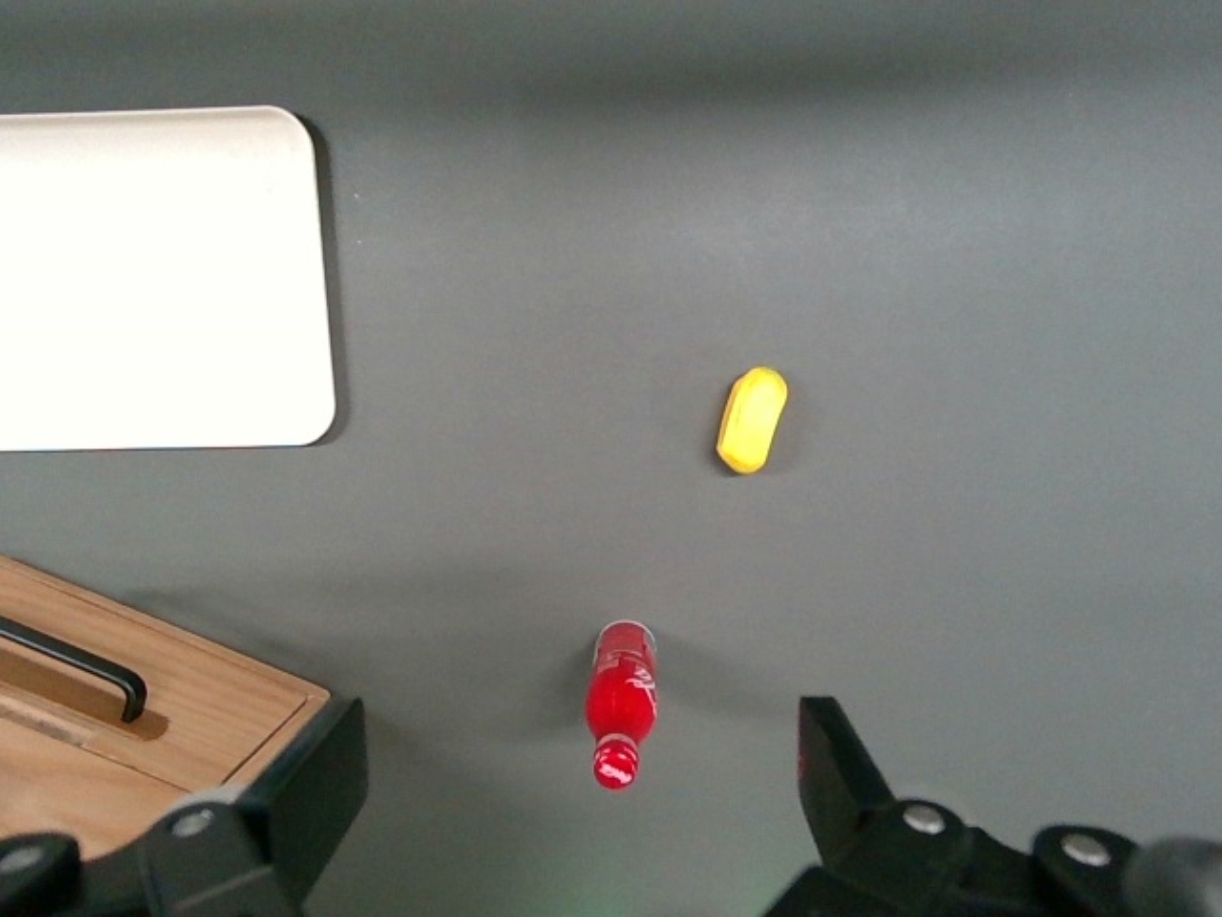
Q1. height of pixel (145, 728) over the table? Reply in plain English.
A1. Its height is 12.0 centimetres.

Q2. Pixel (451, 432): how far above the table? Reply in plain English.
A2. It's 0.0 centimetres up.

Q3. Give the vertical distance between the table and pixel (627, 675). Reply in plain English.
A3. It's 9.7 centimetres up.

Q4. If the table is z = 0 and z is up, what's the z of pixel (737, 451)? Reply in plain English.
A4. It's 4.1 centimetres up.

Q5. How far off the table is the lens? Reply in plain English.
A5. The camera is at 61.2 centimetres.

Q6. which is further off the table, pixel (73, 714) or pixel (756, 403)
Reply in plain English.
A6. Pixel (73, 714) is higher.

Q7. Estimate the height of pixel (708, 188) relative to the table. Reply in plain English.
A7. It's 0.0 centimetres up.

